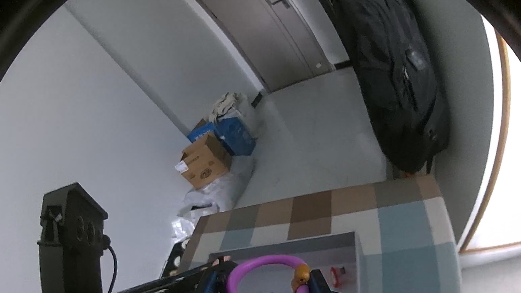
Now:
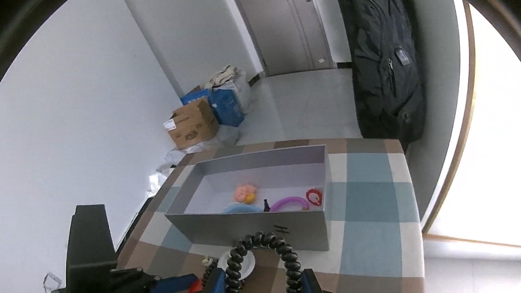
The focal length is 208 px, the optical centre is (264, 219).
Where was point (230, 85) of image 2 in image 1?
[234, 113]
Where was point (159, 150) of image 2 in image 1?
[176, 194]
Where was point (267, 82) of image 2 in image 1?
[270, 99]
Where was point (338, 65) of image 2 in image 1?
[336, 66]
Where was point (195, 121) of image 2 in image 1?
[206, 159]
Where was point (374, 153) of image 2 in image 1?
[409, 203]
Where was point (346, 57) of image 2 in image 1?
[342, 57]
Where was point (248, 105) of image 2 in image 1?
[256, 129]
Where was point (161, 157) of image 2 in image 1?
[179, 201]
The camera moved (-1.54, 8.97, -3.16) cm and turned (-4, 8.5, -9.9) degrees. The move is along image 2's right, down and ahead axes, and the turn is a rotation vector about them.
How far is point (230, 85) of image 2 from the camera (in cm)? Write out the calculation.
In image 1: (234, 113)
Lens distortion: too large to triangulate
Depth by eye: about 125.2 cm
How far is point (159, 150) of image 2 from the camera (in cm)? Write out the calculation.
In image 1: (176, 194)
Lens distortion: too large to triangulate
Depth by eye: about 110.6 cm
